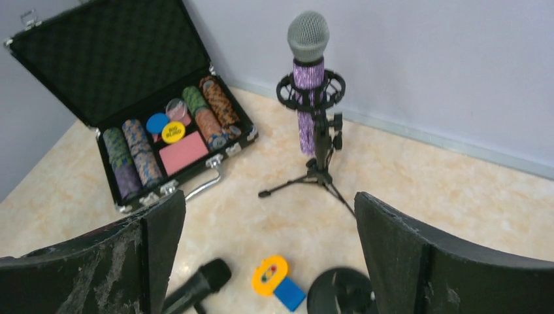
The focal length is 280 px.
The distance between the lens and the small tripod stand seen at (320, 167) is 44.2 centimeters.
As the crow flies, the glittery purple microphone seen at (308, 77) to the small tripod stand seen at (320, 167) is 14.2 centimeters.
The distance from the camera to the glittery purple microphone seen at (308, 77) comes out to 36.9 centimeters.
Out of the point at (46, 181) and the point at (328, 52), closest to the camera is the point at (328, 52).
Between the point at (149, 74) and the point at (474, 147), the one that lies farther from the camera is the point at (149, 74).
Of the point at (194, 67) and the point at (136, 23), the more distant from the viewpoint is the point at (194, 67).
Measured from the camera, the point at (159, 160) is 56.4 centimeters away.
